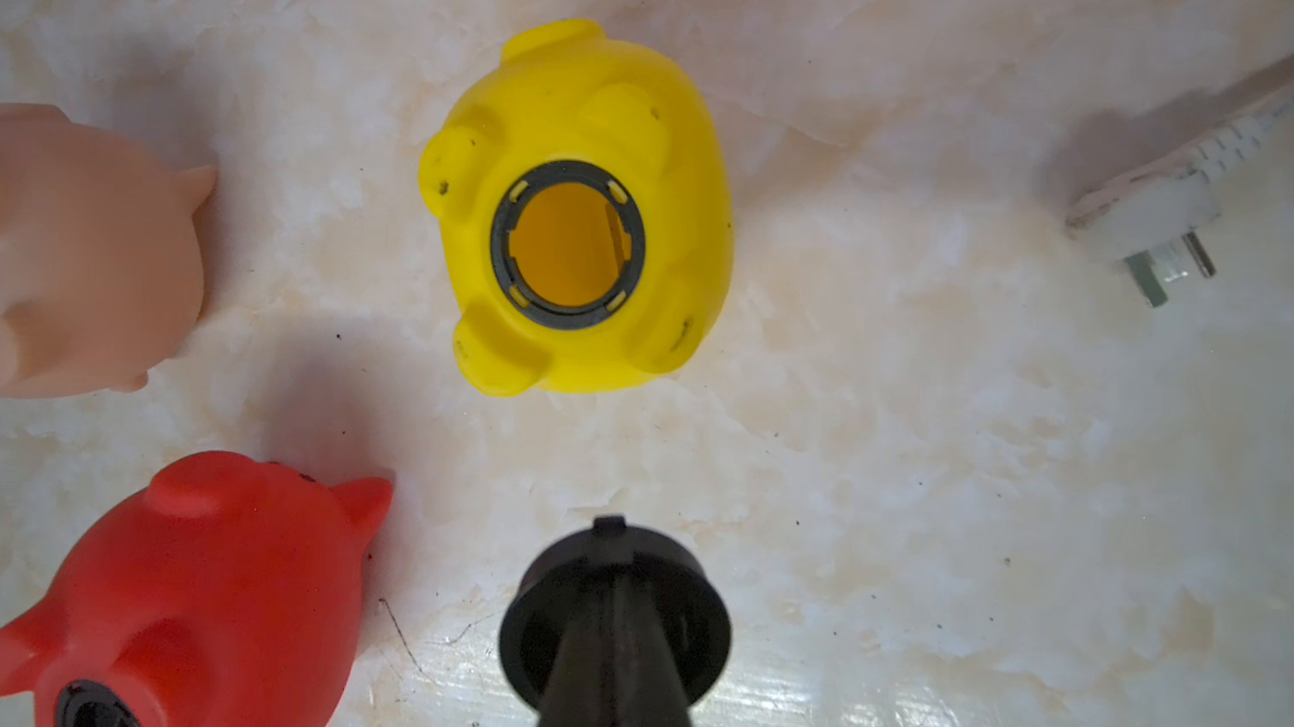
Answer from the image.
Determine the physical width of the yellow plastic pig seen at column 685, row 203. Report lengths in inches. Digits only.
3.4
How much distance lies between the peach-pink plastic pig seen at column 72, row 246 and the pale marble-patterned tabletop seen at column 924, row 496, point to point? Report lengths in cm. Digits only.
34.9
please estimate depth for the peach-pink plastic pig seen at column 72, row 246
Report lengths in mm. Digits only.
227
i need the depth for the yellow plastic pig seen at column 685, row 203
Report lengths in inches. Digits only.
6.6
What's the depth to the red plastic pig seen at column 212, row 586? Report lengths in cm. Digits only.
19.2
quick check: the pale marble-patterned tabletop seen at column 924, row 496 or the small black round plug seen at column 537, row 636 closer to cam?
small black round plug
